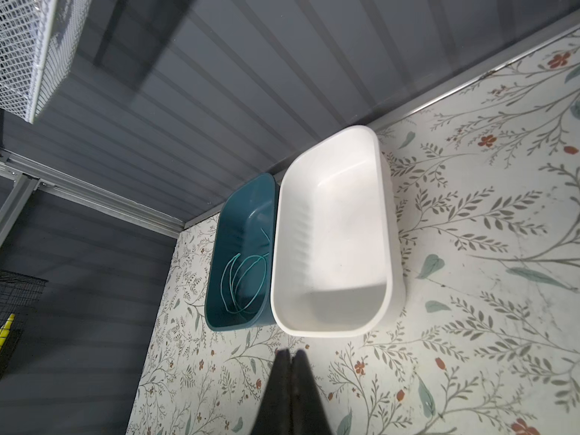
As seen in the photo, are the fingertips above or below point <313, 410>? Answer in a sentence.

In the photo, the fingertips are above point <313, 410>.

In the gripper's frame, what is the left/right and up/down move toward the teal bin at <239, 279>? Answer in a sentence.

It's 9.7 cm left and 22.4 cm down in the gripper's frame.

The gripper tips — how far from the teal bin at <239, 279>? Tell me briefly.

Approximately 40.6 cm.

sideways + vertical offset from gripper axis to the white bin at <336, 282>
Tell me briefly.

It's 6.3 cm right and 13.8 cm down.

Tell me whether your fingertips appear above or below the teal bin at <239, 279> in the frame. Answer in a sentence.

In the frame, the fingertips are below the teal bin at <239, 279>.

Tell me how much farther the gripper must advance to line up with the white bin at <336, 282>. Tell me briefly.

20.9 cm along the approach axis.

